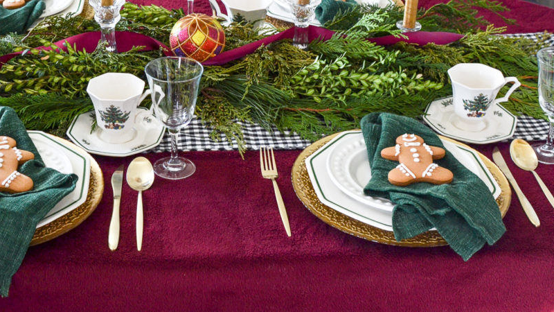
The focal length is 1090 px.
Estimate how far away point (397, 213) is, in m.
1.517
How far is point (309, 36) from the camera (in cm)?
197.0
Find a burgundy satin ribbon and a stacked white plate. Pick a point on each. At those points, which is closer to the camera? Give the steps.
Burgundy satin ribbon: at (124, 44), depth: about 192.8 cm
Stacked white plate: at (354, 174), depth: about 163.8 cm
Compare the depths: 163.8 < 192.8
Closer to the camera: stacked white plate
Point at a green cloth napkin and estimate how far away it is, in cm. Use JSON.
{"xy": [0, 212], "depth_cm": 149.6}
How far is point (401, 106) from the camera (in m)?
1.824
